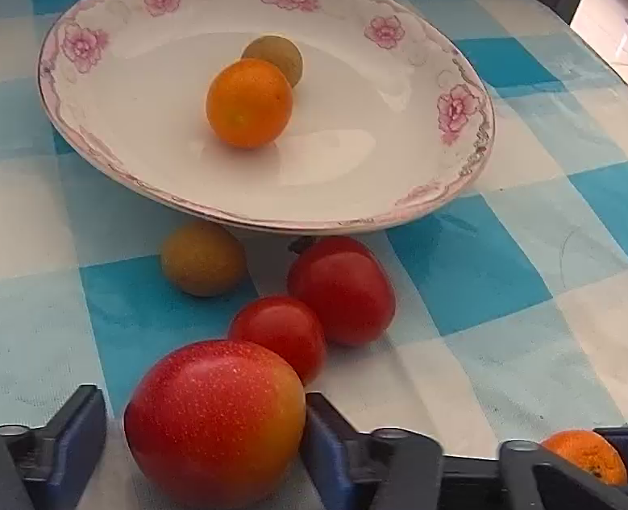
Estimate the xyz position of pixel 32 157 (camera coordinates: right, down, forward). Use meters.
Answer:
(-0.107, -0.039, 0.212)

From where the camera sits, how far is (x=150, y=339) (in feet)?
0.582

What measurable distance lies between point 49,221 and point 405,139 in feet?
0.482

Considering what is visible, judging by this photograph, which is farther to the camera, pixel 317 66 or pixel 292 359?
pixel 317 66

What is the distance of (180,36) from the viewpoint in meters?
0.266

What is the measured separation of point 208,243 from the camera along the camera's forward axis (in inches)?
7.17

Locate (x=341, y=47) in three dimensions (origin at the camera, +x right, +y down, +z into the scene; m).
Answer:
(0.016, -0.101, 0.285)

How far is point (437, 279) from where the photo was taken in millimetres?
219

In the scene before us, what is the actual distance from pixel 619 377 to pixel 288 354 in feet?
0.436

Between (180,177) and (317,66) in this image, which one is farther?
(317,66)

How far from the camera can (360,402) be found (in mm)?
181

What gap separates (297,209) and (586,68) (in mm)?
247

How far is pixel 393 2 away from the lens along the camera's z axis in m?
0.282

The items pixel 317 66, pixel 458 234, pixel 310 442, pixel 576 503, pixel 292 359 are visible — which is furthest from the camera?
pixel 317 66

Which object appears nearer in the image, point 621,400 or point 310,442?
point 310,442

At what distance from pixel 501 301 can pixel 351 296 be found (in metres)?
0.071

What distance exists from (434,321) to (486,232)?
5.4cm

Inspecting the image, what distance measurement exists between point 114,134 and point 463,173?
0.127 metres

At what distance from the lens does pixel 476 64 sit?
12.70 inches

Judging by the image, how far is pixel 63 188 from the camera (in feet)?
0.678

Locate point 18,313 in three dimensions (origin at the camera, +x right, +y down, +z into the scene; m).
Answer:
(-0.091, 0.018, 0.170)

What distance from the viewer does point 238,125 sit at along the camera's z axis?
21.7 cm

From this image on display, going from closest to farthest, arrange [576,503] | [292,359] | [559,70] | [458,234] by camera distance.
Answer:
1. [576,503]
2. [292,359]
3. [458,234]
4. [559,70]
